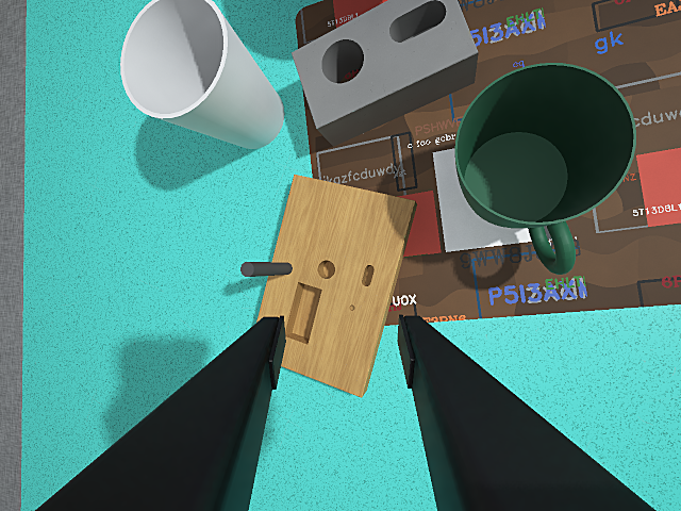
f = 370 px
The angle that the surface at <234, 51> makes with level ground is 83°.
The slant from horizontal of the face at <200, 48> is 83°.
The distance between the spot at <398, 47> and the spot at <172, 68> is 18 centimeters.
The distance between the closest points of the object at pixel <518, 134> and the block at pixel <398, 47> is 4 centimeters.
